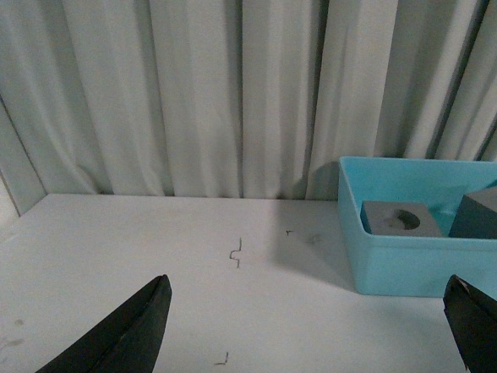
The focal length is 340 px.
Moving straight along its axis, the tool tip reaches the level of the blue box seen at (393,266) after 246 mm.
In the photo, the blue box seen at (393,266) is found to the right of the gripper.
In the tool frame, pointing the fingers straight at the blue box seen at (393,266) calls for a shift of 143 mm to the right and 200 mm down.
